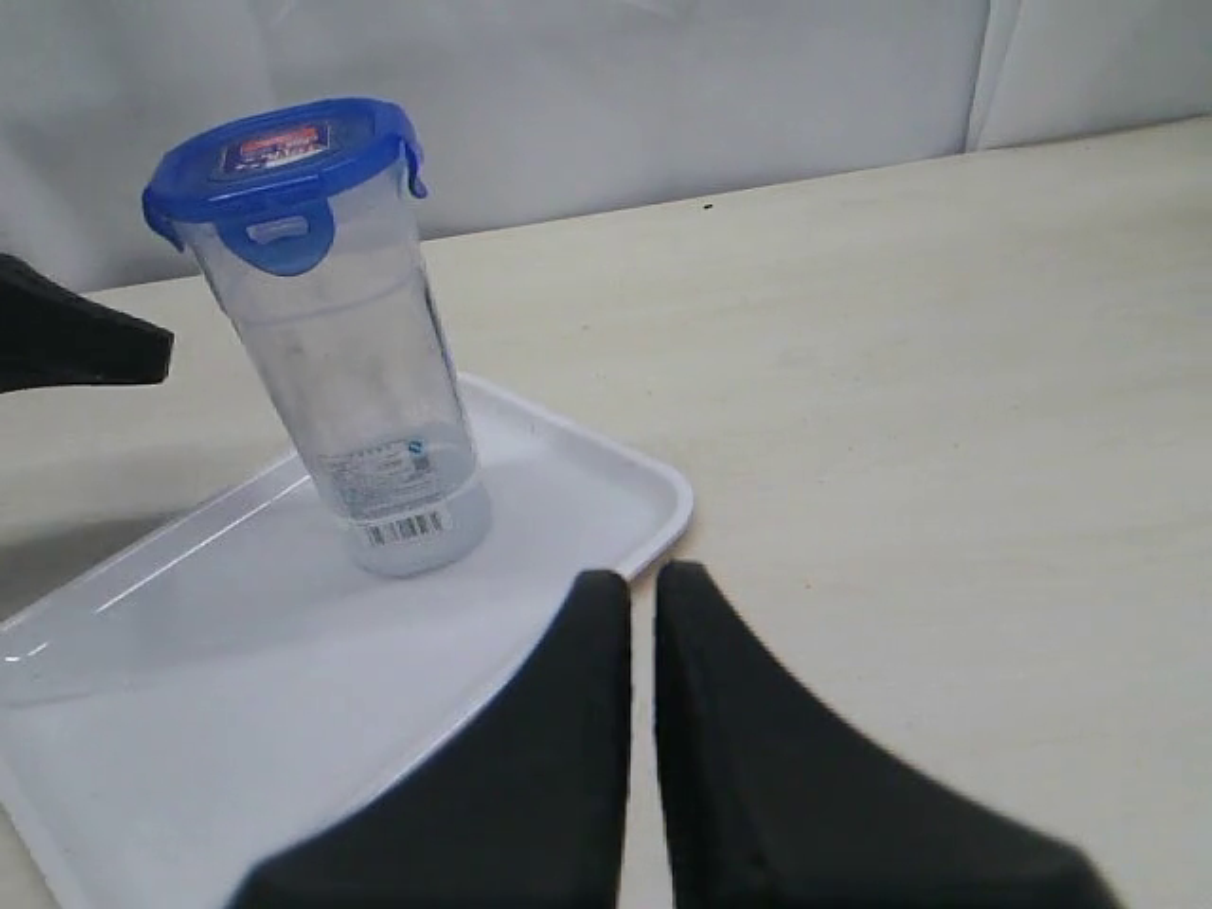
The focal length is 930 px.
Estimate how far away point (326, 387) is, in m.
0.31
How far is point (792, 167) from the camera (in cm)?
68.5
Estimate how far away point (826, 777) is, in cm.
6.7
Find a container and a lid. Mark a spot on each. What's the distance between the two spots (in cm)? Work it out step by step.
Container: pixel (372, 396), depth ≈ 31.7 cm
Lid: pixel (275, 154), depth ≈ 27.9 cm
Gap across the image ≈ 7.3 cm
Depth gap = 31.7 - 27.9 = 3.8 cm
Total distance = √(gap across the image² + depth gap²) = √(7.3² + 3.8²) = 8.2 cm
